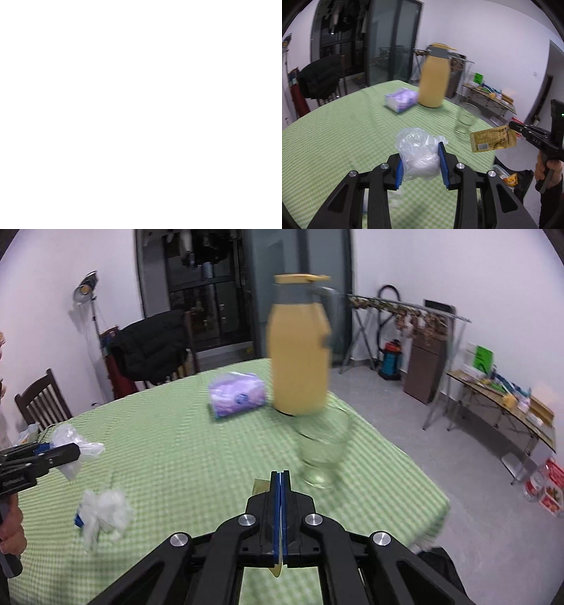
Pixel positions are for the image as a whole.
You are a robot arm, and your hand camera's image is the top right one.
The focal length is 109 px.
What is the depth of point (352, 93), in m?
0.548
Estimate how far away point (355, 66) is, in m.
2.653
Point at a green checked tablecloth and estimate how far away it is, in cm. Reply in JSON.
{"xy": [344, 132], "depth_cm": 32.2}
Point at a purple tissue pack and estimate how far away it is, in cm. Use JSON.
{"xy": [402, 99], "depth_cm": 44.0}
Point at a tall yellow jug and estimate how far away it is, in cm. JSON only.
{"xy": [434, 77], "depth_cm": 44.9}
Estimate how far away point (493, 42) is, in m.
1.421
